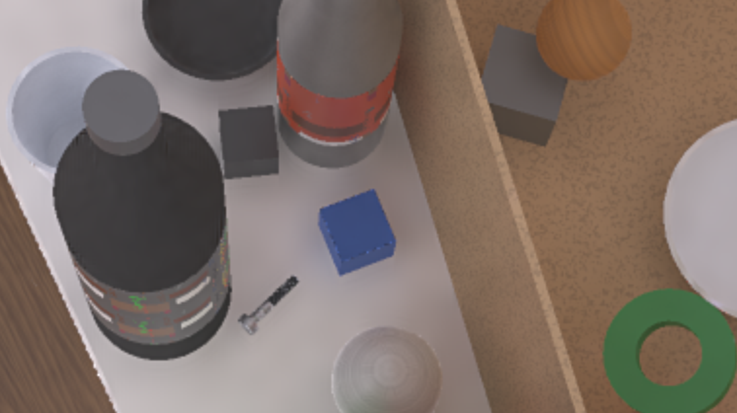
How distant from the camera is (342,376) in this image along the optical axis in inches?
40.95

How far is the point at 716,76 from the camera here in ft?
3.734

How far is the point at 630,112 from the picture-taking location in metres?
1.130

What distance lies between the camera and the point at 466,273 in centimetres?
104.6

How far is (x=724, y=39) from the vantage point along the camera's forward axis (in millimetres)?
1144

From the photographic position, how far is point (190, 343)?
106.4 cm
